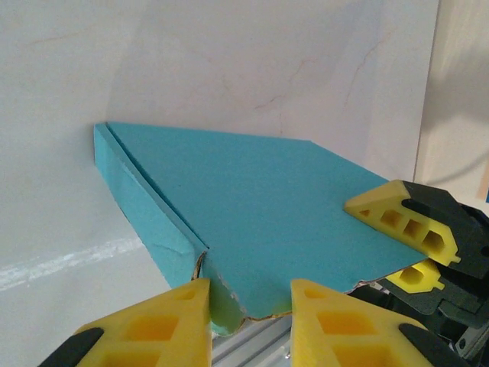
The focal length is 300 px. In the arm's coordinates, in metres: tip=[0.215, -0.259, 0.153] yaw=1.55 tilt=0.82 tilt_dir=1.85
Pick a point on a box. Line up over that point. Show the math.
Box: at (252, 199)
Where the gripper would land: (237, 288)
Error right in the image ~ 0.052 m
Error up in the image ~ 0.010 m
Image right, in the arm's axes = (cos(yaw), sin(yaw)) = (cos(1.55), sin(1.55)) = (0.021, 1.000)
Image up, in the arm's axes = (-sin(yaw), cos(yaw)) = (-1.000, 0.021)
Move = error right * image right + error up * image up = 0.052 * (0.021, 1.000) + 0.010 * (-1.000, 0.021) = (-0.009, 0.052) m
New position = tip + move = (0.215, -0.259) + (-0.009, 0.052) = (0.206, -0.207) m
Distance to move = sqrt((-0.009)**2 + 0.052**2) = 0.053 m
Lined up before the move (within 0.02 m)? 0.053 >= 0.02, so no
